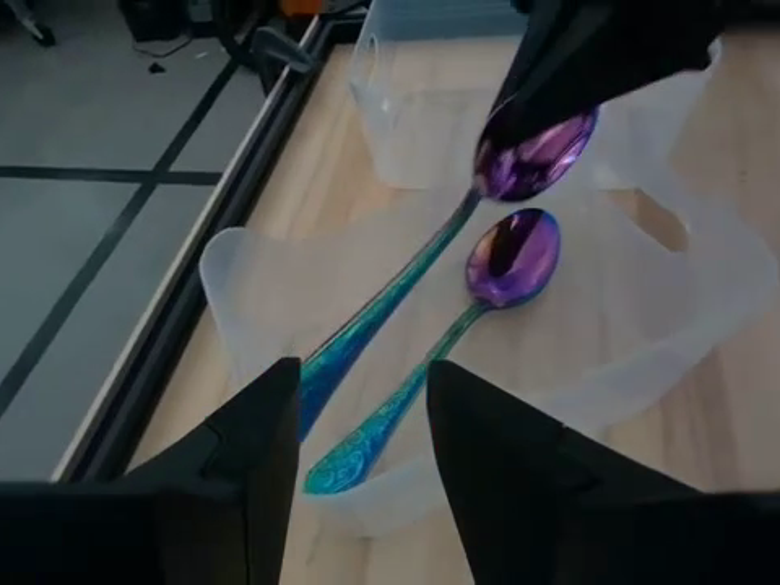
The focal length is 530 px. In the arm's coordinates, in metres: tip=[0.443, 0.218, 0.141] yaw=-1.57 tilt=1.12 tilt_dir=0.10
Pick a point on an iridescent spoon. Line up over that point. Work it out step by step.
Iridescent spoon: at (511, 265)
Where the gripper would land: (429, 584)
Gap right in the picture ≈ 0.064 m
Gap up in the picture ≈ 0.139 m
Picture right, in the arm's axes = (cos(yaw), sin(yaw)) = (cos(-1.57), sin(-1.57)) = (0.001, -1.000)
Picture up, in the arm's axes = (-sin(yaw), cos(yaw)) = (1.000, 0.001)
Move = gap right * picture right + gap up * picture up = 0.064 * (0.001, -1.000) + 0.139 * (1.000, 0.001) = (0.139, -0.064) m
New position = tip + move = (0.443, 0.218) + (0.139, -0.064) = (0.582, 0.154) m
Length of the move = sqrt(0.139^2 + (-0.064)^2) = 0.153 m
Lined up to begin with (within 0.02 m)? 0.153 >= 0.02, so no
